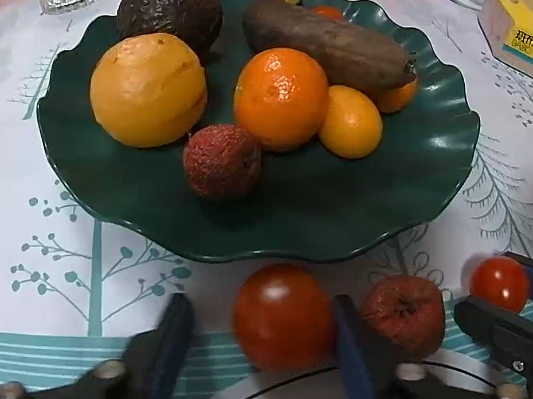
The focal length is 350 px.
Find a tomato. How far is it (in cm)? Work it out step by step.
Location: (281, 319)
Edges: (233, 316), (331, 316)
Apparent span = 331 - 233 = 98 px
Physical span ≈ 3.1 cm
Distance from the camera = focal length · physical span / apparent span = 350 · 3.1 / 98 = 11.1 cm
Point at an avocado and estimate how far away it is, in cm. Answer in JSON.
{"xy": [176, 2], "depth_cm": 15.4}
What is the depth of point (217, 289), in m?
0.132
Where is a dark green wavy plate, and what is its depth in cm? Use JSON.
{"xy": [316, 206], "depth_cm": 14.3}
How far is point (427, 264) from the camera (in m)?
0.140
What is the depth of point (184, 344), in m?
0.106
